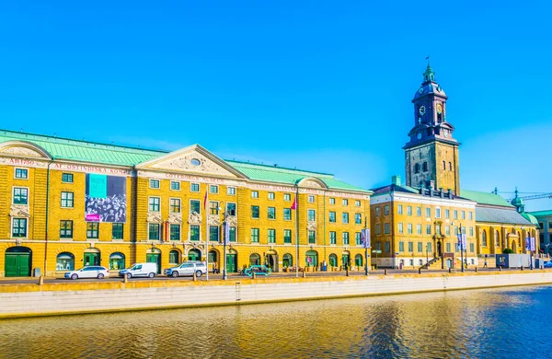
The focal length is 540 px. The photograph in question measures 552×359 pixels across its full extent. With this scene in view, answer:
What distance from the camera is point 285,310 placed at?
4553cm

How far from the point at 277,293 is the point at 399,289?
17.8 metres

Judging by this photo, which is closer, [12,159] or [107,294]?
[107,294]

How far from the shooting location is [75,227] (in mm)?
64250

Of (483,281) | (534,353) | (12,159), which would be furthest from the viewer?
(483,281)

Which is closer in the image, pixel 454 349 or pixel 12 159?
pixel 454 349

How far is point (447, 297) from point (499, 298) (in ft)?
17.7

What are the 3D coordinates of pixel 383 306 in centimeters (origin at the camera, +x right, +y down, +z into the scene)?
(967, 1150, 4919)

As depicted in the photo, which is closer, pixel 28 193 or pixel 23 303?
pixel 23 303

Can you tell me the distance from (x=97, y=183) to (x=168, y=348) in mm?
40359

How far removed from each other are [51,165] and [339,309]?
124ft

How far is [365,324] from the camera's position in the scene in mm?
38656

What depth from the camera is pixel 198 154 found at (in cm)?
7406

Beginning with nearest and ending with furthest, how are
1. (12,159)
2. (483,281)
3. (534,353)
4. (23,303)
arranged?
(534,353)
(23,303)
(12,159)
(483,281)

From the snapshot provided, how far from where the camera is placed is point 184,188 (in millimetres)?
72688

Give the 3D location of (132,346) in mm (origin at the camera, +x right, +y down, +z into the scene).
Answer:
(-7968, 9241, 30156)

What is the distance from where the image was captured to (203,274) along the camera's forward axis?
63.4 metres

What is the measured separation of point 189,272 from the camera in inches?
2389

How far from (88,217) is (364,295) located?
1322 inches

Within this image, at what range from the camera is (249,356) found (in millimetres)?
28219

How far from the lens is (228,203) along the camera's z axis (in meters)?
76.2

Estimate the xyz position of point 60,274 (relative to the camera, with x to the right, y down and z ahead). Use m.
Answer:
(-24.53, 10.83, 61.97)

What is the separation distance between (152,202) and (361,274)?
28.0 m
